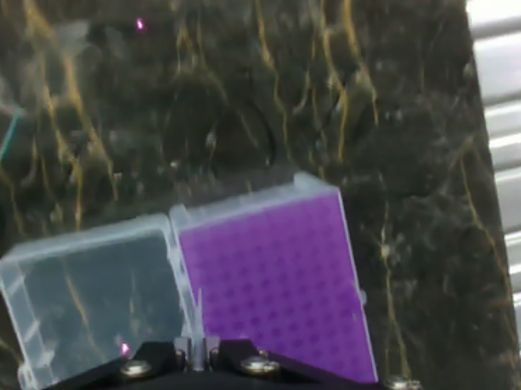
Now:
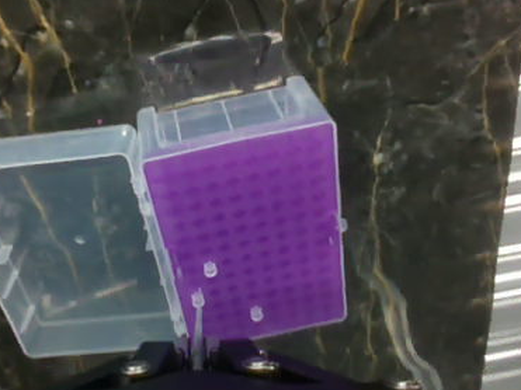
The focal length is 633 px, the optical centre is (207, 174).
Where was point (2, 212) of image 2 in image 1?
[47, 317]
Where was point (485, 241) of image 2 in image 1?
[504, 340]
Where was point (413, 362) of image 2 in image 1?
out of view
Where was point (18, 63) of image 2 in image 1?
[71, 171]
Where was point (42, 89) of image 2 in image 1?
[89, 194]
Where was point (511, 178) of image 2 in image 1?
[512, 270]
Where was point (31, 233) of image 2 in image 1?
[71, 340]
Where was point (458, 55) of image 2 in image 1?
[435, 151]
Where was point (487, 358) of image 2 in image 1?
out of view
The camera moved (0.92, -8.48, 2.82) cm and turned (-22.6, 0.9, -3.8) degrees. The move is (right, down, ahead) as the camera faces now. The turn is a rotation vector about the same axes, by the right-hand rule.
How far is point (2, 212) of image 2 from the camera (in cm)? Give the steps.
In image 1: (47, 317)
Lens distortion: small
Corrected for the turn = (47, 317) rotated by (22.6, -0.9, 3.8) degrees = (37, 53)
Parallax in y = 53 - 212 = -159 px
Pixels from centre = 53 - 174 = -121 px
Depth = (focal length · move down - pixels from centre · move ahead) / parallax = (633 · (-8.48) - (-121) · 2.82) / (-159) = (-5367.84 - (-341.22)) / (-159) = -5026.62 / (-159) = 31.6 cm
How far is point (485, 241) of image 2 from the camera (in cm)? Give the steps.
In image 1: (504, 340)
Lens distortion: small
Corrected for the turn = (504, 340) rotated by (22.6, -0.9, 3.8) degrees = (480, 104)
Parallax in y = 104 - 241 = -137 px
Pixels from centre = 104 - 174 = -70 px
Depth = (focal length · move down - pixels from centre · move ahead) / parallax = (633 · (-8.48) - (-70) · 2.82) / (-137) = (-5367.84 - (-197.4)) / (-137) = -5170.44 / (-137) = 37.7 cm
